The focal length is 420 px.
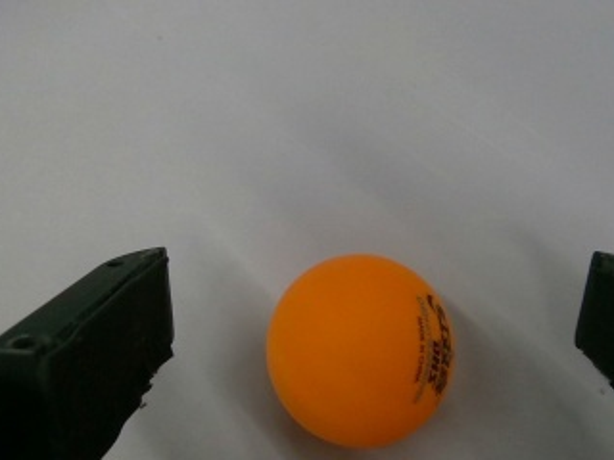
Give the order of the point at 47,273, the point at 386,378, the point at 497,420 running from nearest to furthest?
the point at 386,378 → the point at 497,420 → the point at 47,273

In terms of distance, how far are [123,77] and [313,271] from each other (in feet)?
0.392

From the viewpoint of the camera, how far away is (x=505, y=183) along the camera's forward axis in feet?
0.428

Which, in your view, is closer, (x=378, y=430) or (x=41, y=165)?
(x=378, y=430)

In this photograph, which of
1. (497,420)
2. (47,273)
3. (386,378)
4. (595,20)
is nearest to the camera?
(386,378)

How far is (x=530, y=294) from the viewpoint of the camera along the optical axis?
0.374 ft

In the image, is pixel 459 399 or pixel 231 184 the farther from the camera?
pixel 231 184

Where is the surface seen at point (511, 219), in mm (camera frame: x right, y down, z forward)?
(63, -3, 125)

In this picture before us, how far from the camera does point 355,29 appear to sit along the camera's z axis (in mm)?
166

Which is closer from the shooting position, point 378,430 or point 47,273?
point 378,430

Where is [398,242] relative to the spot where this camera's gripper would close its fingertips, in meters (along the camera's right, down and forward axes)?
(0.012, -0.003, 0.011)

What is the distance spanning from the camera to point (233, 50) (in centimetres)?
16.4

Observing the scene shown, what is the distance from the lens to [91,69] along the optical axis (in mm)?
163

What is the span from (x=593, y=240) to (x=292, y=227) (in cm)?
9.1

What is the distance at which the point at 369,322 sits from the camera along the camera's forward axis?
0.078 metres

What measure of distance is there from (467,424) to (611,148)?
0.104 metres

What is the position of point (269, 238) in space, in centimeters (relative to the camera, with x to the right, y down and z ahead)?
(-1.1, 0.3, 12.7)

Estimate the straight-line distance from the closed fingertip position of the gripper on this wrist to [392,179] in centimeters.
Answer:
3.4

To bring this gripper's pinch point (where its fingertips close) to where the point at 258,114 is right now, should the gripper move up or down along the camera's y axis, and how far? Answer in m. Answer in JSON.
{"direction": "up", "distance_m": 0.048}

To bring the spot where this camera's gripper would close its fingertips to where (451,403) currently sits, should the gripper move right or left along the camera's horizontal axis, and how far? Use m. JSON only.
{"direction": "right", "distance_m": 0.021}

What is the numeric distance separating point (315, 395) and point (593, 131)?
13.0cm

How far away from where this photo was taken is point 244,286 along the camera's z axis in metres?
0.120

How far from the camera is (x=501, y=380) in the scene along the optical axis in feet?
0.345

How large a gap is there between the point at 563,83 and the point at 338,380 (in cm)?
14.0

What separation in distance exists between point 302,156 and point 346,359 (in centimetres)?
7.9

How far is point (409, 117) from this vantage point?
0.473ft

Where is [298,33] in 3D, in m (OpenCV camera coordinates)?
(-0.003, -0.078, 0.166)
